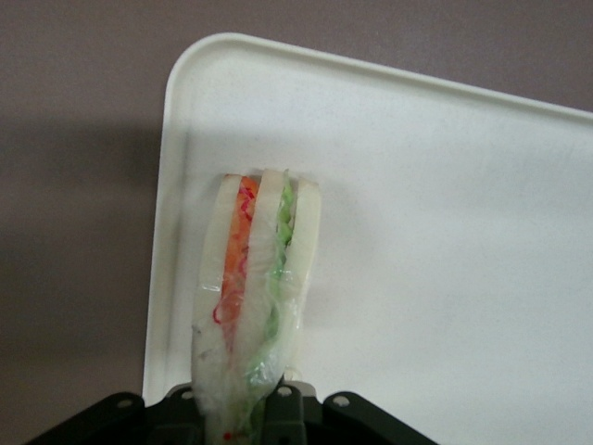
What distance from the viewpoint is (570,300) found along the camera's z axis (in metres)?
0.250

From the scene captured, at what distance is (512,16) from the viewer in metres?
0.197

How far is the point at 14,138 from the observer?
0.196 m

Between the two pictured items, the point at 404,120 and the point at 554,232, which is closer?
the point at 404,120

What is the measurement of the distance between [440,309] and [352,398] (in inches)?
6.13

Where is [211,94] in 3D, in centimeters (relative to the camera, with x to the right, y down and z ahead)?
(-4.8, -7.2, 19.5)

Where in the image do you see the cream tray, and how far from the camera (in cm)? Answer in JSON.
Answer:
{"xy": [445, 231], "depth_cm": 22.8}

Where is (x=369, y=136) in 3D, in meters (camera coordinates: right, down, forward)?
(0.041, -0.053, 0.209)

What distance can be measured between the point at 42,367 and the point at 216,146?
0.614ft

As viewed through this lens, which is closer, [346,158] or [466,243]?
[346,158]

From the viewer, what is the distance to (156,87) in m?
0.194

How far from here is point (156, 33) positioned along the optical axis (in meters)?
0.187

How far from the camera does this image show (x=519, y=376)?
266mm

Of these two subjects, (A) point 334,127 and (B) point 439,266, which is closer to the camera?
(A) point 334,127

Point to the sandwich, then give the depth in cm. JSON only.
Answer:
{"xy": [255, 278], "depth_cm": 14.6}

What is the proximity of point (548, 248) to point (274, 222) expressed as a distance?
192 millimetres

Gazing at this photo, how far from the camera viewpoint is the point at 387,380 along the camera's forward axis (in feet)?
0.840

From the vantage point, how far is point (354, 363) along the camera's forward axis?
0.819ft

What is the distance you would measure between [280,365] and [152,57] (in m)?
0.169
